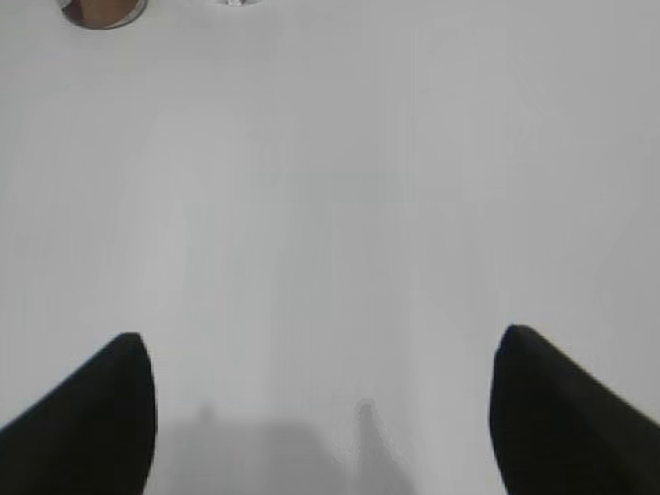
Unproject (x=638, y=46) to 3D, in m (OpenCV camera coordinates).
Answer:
(0.225, -0.146, 0.487)

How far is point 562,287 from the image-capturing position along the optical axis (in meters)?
0.37

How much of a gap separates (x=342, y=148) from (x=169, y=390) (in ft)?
0.60

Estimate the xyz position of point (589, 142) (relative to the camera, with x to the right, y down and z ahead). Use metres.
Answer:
(0.168, -0.068, 0.432)

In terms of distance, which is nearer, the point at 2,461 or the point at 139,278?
the point at 2,461

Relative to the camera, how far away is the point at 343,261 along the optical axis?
37.1 centimetres

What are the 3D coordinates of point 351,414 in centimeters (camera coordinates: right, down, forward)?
(1.0, 8.0, 32.2)

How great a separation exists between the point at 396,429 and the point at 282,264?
0.11 m

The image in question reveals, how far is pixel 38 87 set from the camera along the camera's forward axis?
1.423 ft

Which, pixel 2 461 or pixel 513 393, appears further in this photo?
pixel 513 393

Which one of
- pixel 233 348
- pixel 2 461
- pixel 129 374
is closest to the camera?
pixel 2 461

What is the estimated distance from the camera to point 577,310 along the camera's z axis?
361 millimetres

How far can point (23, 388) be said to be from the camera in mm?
321

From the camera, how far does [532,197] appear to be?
40.4 cm

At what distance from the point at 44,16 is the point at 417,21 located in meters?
0.27

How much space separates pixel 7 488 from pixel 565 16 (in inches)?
20.51

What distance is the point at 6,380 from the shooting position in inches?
12.72

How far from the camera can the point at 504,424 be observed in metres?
0.11

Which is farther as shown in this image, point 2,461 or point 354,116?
point 354,116

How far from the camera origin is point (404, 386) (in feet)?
1.09

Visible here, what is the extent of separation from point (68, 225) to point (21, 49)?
0.16 m

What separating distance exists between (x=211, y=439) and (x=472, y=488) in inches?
4.80

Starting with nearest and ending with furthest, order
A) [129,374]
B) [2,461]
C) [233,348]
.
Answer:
[2,461] → [129,374] → [233,348]
